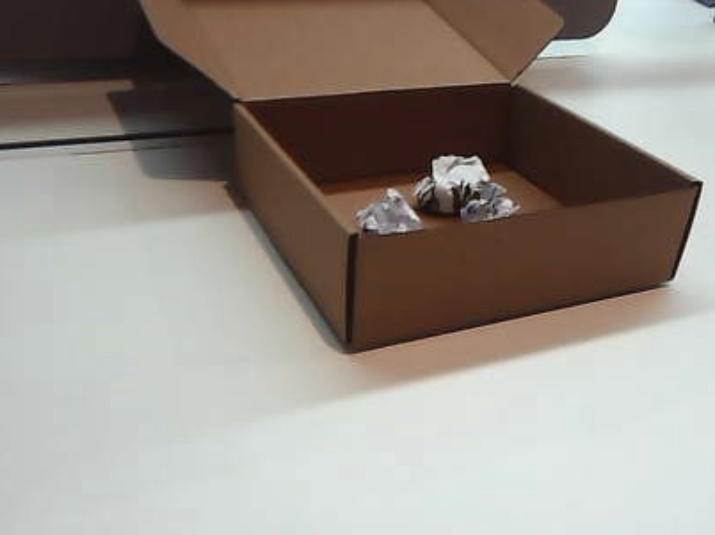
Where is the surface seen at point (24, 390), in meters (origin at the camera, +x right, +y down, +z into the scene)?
(-0.141, 0.052, 0.354)

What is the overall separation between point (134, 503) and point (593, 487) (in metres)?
0.175

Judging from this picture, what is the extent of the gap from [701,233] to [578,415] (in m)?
0.220

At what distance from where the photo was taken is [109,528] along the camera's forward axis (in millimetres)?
291

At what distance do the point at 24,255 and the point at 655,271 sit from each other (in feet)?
1.135

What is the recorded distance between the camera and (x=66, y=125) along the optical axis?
61.3 cm

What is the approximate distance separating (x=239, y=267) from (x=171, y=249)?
0.043 m

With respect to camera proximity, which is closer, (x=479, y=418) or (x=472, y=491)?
(x=472, y=491)

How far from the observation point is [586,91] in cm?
75.9

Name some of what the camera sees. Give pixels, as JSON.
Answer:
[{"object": "paper box", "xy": [466, 210]}]

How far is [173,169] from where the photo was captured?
0.556 m

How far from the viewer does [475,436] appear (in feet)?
1.108

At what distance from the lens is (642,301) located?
43.7 centimetres

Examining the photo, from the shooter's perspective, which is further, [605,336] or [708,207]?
[708,207]

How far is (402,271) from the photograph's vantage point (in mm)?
371

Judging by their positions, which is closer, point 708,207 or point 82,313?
point 82,313

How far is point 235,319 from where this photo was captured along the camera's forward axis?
0.406 meters

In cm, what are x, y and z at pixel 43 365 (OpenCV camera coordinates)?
(-13.9, 4.4, 36.9)
